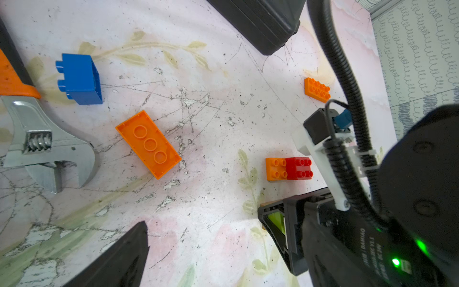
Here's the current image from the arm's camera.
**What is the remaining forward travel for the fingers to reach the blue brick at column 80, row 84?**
7.7 centimeters

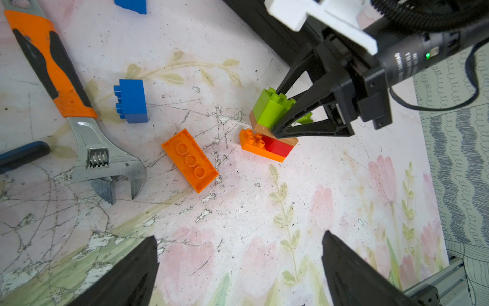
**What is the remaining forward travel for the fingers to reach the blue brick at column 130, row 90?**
10.3 centimeters

